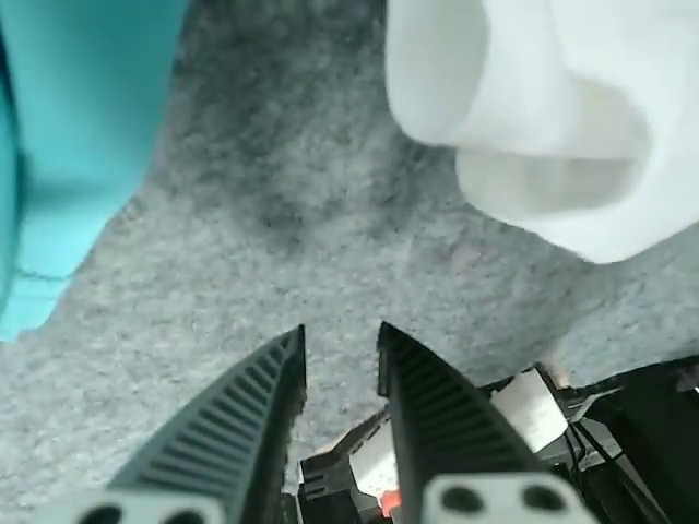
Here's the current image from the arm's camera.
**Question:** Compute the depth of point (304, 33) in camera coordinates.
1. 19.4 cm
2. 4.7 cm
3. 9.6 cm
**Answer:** 3

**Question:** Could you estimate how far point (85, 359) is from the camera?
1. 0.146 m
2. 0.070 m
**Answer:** 1

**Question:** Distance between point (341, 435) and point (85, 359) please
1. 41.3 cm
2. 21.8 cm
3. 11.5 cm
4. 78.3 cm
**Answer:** 3

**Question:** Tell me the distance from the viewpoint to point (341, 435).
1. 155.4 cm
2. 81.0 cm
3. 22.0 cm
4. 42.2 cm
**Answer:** 3

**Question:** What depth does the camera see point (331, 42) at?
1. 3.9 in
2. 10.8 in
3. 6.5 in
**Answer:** 1

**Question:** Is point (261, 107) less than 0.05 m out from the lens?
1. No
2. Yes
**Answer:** 1

